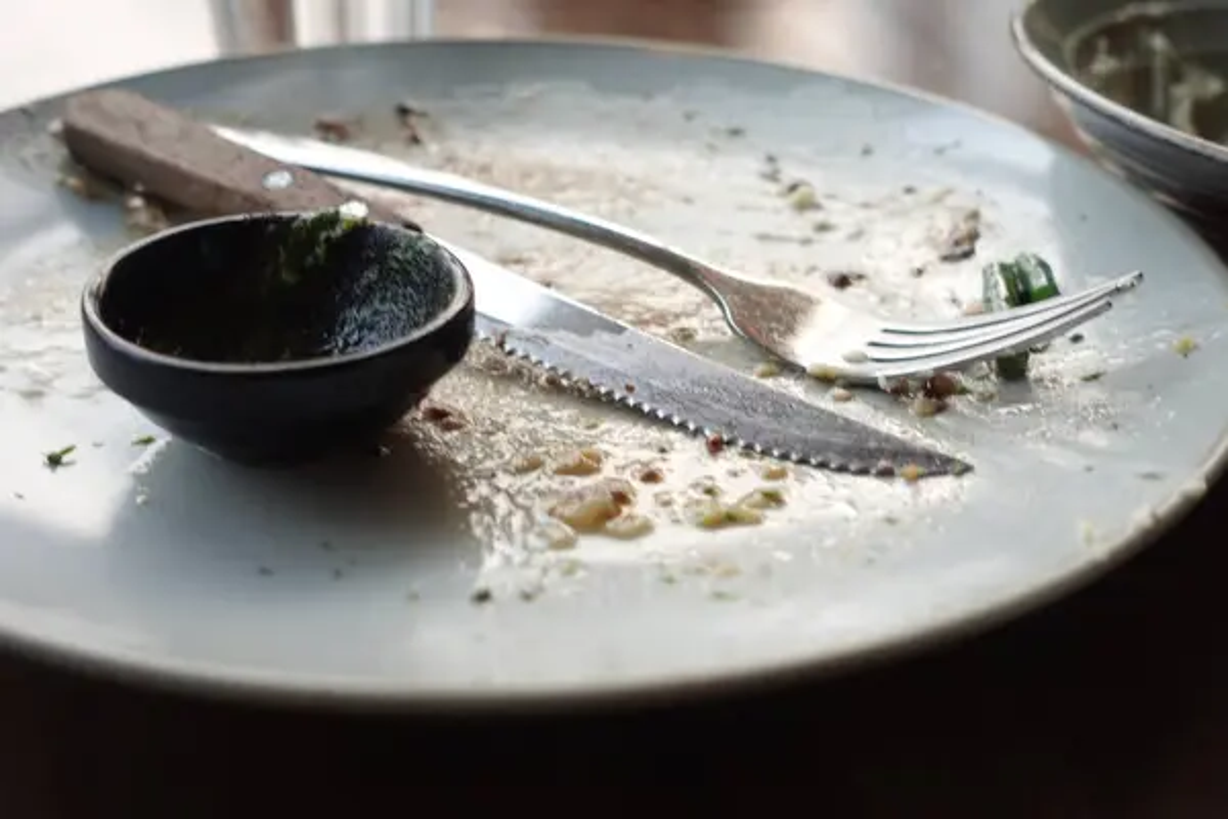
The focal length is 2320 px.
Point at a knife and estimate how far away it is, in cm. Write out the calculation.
Pixel: (500, 297)
Endpoints: (64, 113), (967, 469)
Apparent size = √((967 - 64)² + (469 - 113)²) = 971 px
Real size ≈ 19.5 cm
Depth = focal length · real size / apparent size = 2320 · 19.5 / 971 = 46.6 cm
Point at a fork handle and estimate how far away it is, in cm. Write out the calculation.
Pixel: (488, 201)
Endpoints: (222, 132), (733, 279)
Apparent size = √((733 - 222)² + (279 - 132)²) = 532 px
Real size ≈ 12.0 cm
Depth = focal length · real size / apparent size = 2320 · 12.0 / 532 = 52.3 cm
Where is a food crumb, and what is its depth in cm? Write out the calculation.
Pixel: (592, 504)
Endpoints: (551, 516), (633, 490)
Apparent size = √((633 - 551)² + (516 - 490)²) = 86 px
Real size ≈ 1.5 cm
Depth = focal length · real size / apparent size = 2320 · 1.5 / 86 = 40.5 cm
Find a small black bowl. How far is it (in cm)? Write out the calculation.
Pixel: (279, 330)
Endpoints: (86, 342), (471, 322)
Apparent size = √((471 - 86)² + (342 - 322)²) = 386 px
Real size ≈ 7.3 cm
Depth = focal length · real size / apparent size = 2320 · 7.3 / 386 = 43.9 cm
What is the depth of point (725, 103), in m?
0.61
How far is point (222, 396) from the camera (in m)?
0.40
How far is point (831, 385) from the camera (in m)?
0.46
